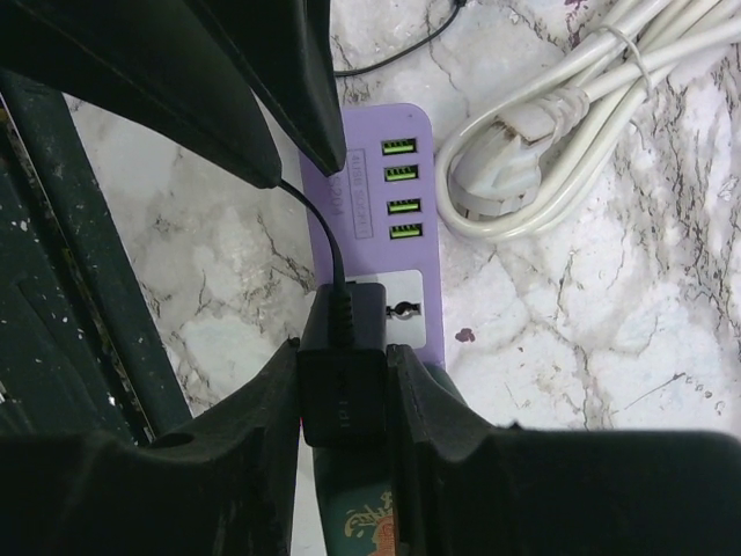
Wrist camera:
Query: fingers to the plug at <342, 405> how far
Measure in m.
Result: About 0.024 m from the plug at <342, 405>.
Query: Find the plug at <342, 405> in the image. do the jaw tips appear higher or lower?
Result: In the image, the jaw tips appear higher than the plug at <342, 405>.
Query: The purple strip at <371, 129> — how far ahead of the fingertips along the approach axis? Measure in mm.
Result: About 61 mm along the axis.
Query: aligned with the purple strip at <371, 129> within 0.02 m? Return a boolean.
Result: false
